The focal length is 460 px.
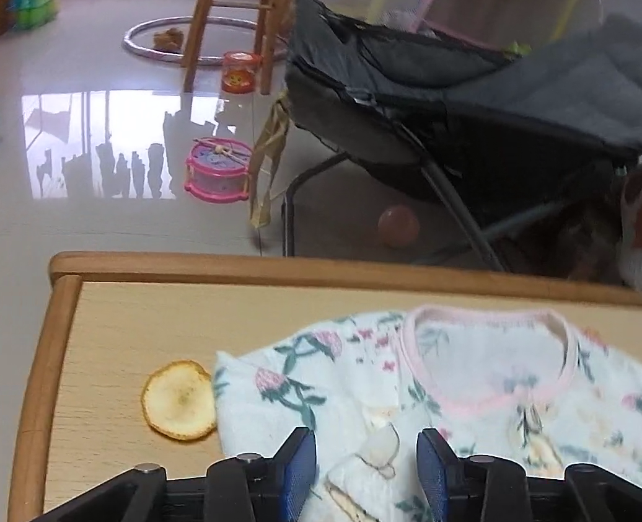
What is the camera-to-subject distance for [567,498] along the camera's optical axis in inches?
3.10

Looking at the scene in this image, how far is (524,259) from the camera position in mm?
1200

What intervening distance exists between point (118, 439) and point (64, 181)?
110.7cm

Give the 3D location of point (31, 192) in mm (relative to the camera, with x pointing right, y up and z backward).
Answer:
(-734, 198, -1008)

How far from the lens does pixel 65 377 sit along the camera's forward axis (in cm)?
18.9

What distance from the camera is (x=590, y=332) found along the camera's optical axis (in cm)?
29.5

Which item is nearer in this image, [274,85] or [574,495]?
[574,495]

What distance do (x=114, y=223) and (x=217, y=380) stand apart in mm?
907

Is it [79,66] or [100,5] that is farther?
[100,5]

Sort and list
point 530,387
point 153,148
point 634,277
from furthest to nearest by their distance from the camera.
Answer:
1. point 153,148
2. point 634,277
3. point 530,387

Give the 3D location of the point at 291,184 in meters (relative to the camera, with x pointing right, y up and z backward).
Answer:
(-0.075, 0.191, -1.148)

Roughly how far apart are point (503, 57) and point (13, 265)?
1.159m

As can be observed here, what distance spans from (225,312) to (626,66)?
0.959m

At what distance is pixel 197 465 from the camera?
0.173 m

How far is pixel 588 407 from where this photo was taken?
0.235m

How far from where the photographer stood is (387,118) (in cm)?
54.1

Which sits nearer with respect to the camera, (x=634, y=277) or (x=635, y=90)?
(x=635, y=90)

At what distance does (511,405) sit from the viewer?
0.720ft

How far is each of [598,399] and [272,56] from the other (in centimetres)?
167.1

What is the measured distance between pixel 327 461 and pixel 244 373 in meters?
0.053

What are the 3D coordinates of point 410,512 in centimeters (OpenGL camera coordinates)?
(3.3, -9.5, -15.6)

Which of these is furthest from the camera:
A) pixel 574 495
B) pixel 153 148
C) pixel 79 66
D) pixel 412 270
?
pixel 79 66

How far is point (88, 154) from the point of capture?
1.175m
